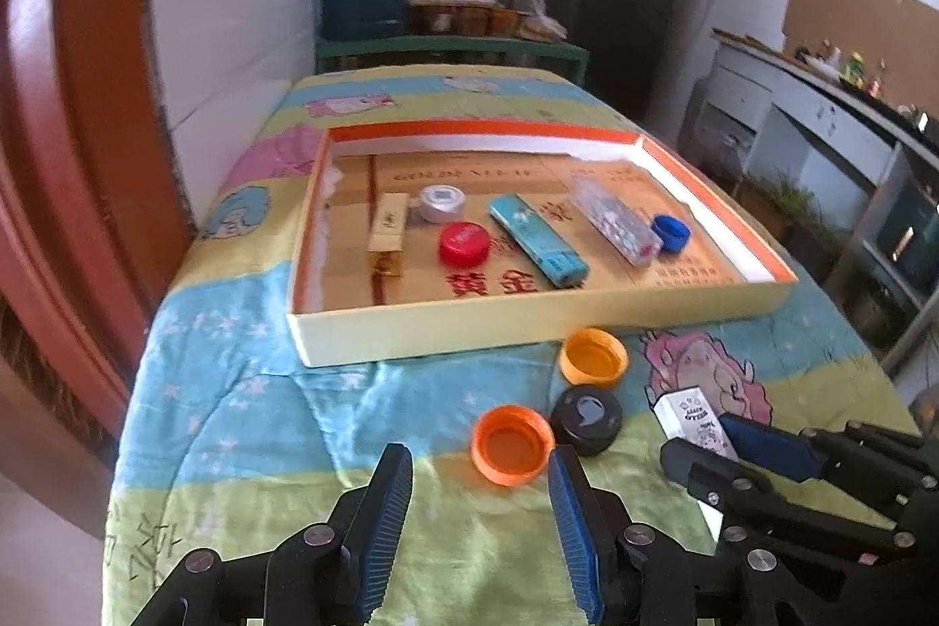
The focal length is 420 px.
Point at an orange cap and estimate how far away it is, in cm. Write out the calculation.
Pixel: (511, 445)
Opposite edges: (495, 484), (525, 406)
Apparent size = √((525 - 495)² + (484 - 406)²) = 84 px
Real size ≈ 3.3 cm
Distance from the camera = focal length × real size / apparent size = 420 × 3.3 / 84 = 16.5 cm
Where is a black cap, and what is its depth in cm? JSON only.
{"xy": [587, 419], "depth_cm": 16.1}
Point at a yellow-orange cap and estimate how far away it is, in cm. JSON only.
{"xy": [592, 356], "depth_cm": 19.1}
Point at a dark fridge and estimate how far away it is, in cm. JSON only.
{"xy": [619, 1], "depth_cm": 152.7}
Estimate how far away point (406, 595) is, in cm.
11.9
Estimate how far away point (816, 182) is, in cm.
111.9
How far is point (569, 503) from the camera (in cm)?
9.1
